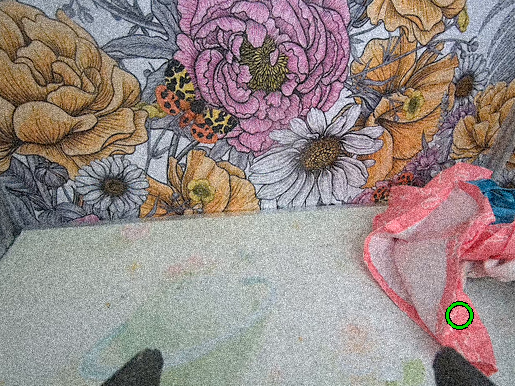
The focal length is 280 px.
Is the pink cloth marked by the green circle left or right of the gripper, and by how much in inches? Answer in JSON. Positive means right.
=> {"right_in": 9.9}
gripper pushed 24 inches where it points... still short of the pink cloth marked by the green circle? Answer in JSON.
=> {"estimate": false}
